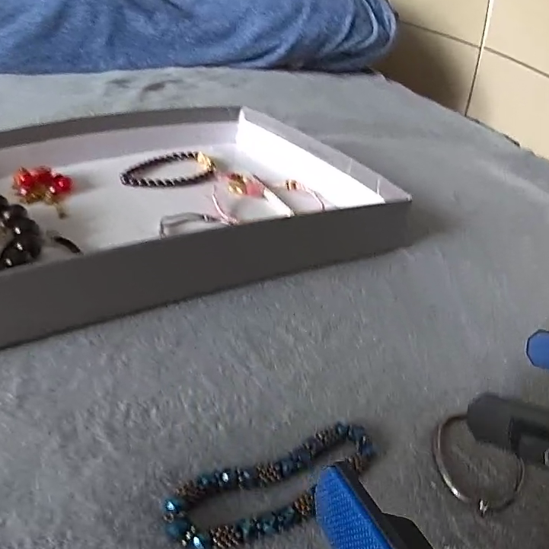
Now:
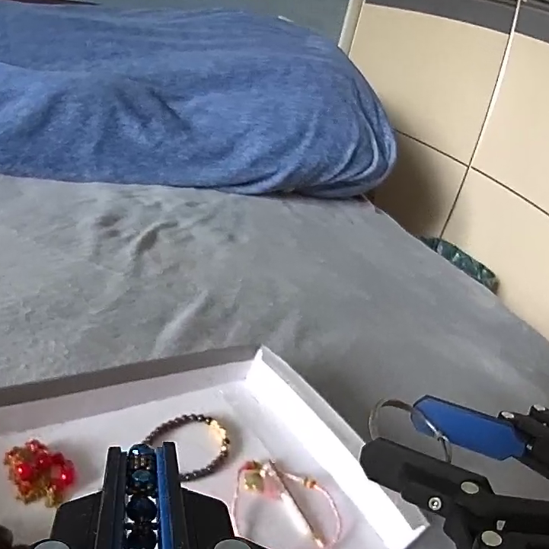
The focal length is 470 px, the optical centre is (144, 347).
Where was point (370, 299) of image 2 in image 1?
[371, 122]
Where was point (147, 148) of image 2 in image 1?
[155, 36]
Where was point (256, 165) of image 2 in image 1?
[259, 41]
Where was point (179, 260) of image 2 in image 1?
[182, 94]
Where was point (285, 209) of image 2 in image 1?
[292, 76]
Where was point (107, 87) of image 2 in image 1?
out of view
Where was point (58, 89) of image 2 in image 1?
out of view
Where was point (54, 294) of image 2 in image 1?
[67, 115]
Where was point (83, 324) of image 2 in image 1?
hidden
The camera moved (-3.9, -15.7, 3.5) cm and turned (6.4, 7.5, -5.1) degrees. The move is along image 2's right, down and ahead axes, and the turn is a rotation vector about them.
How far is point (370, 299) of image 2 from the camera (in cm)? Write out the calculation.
In image 1: (371, 122)
Lens distortion: too large to triangulate
Estimated depth ≈ 57.6 cm
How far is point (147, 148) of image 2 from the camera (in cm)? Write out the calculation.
In image 1: (155, 36)
Lens distortion: too large to triangulate
Estimated depth ≈ 80.1 cm
